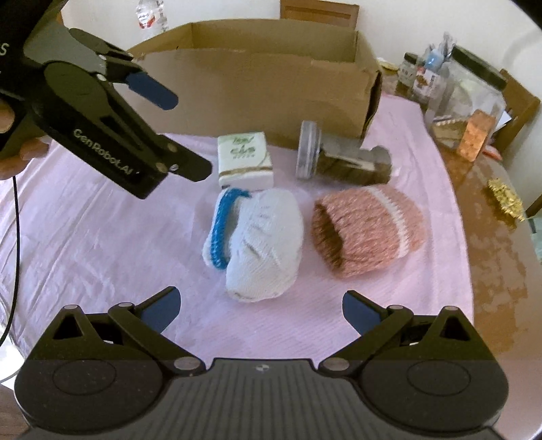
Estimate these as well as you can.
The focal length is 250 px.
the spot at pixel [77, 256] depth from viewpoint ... 7 inches
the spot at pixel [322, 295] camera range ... 6 inches
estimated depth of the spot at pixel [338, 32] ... 11 inches
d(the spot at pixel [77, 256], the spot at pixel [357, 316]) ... 9 inches
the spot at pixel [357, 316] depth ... 4 inches
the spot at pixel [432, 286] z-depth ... 6 inches
